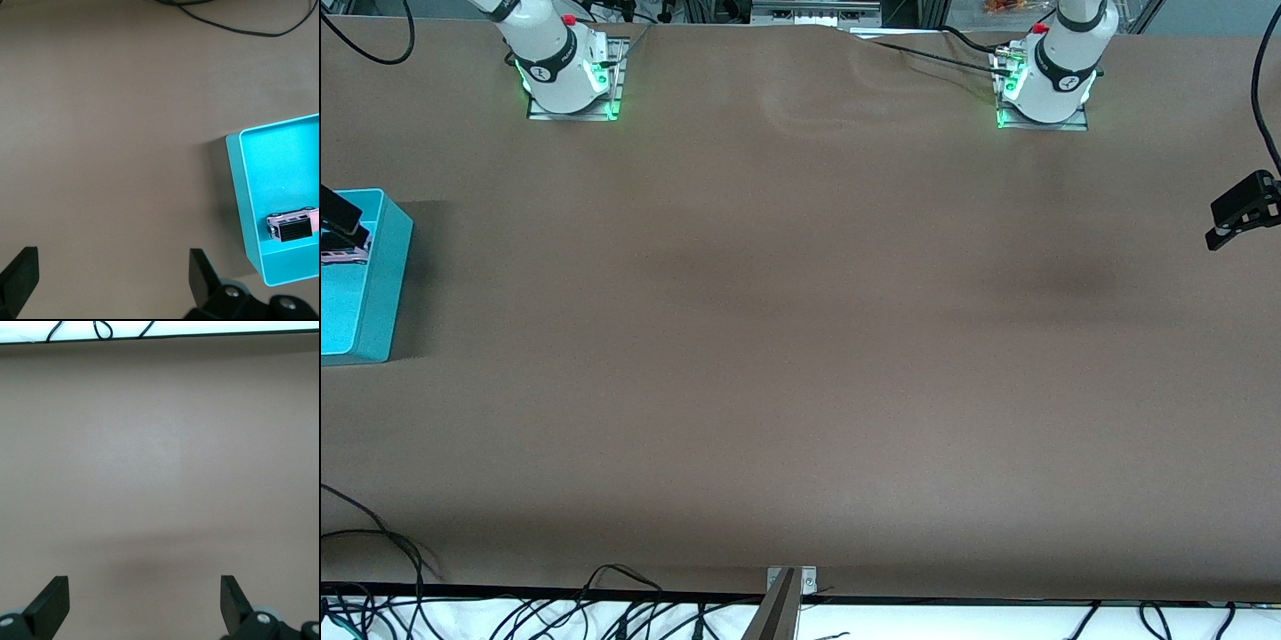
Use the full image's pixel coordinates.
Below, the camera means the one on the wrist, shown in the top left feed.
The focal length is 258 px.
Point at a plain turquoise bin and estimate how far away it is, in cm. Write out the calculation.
Location: (237, 193)
Edges: (284, 121), (312, 277)
Span in pixels = sqrt((312 - 284)**2 + (277 - 121)**2) = 158 px
True span ~ 33.9 cm
Depth = focal length * true span / span in pixels = 258 * 33.9 / 158 = 55.4 cm
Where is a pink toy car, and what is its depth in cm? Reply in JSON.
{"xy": [296, 222], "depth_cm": 55.9}
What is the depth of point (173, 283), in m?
0.618
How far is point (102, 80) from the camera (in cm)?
57.6
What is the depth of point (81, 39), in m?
0.568
